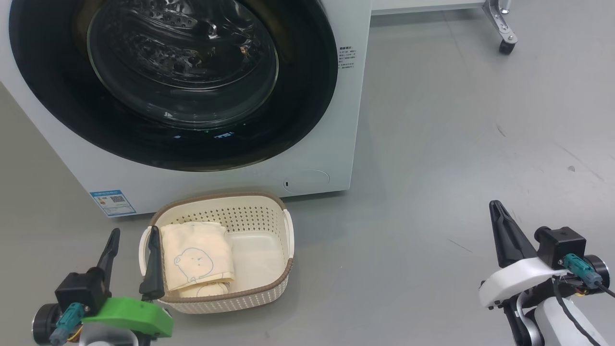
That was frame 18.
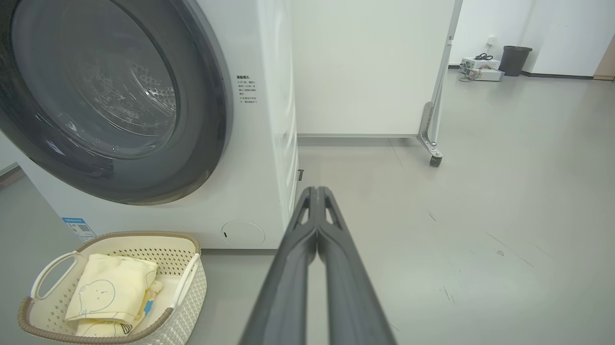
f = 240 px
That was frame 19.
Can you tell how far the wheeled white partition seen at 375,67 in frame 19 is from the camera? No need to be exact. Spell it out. Ninety-two centimetres
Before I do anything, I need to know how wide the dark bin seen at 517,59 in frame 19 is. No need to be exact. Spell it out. Twenty-two centimetres
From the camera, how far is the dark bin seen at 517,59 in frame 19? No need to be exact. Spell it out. Two hundred twenty-two centimetres
